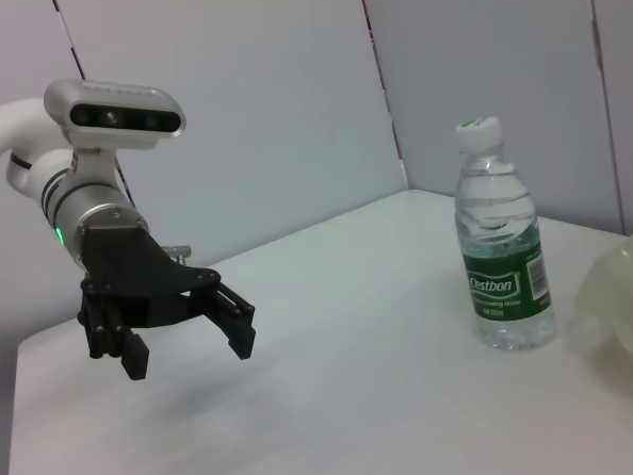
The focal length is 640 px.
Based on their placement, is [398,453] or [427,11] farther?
[427,11]

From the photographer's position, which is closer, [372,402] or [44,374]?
[372,402]

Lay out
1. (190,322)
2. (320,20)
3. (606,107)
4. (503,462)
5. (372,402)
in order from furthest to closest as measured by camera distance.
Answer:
(320,20) > (190,322) > (606,107) > (372,402) > (503,462)

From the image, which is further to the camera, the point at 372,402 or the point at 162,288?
the point at 372,402

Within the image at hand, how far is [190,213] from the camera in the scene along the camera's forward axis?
0.905m

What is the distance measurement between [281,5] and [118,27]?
222 mm

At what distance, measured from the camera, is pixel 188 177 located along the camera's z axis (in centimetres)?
89.2

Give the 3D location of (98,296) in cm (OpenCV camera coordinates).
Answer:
(-14.0, 3.8, 42.1)

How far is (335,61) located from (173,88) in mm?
241

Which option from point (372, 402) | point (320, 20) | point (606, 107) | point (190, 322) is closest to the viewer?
point (372, 402)

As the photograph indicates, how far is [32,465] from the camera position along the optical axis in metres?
0.537

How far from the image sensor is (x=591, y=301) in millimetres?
444

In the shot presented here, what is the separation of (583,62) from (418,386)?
1.181 ft

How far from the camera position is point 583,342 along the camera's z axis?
19.37 inches

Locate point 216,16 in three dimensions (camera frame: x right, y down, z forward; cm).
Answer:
(-13.2, -29.4, 86.4)

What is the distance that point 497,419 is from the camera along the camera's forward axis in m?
0.435

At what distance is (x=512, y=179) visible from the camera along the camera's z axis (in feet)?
1.508

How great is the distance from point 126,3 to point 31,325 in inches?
16.77

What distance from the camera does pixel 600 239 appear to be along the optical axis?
65.2cm

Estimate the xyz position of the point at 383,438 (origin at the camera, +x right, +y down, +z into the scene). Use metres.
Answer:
(0.046, 0.139, 0.448)

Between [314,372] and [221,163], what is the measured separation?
0.432 meters

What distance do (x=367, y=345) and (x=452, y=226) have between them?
0.937 feet

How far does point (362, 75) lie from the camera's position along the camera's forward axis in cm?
96.6
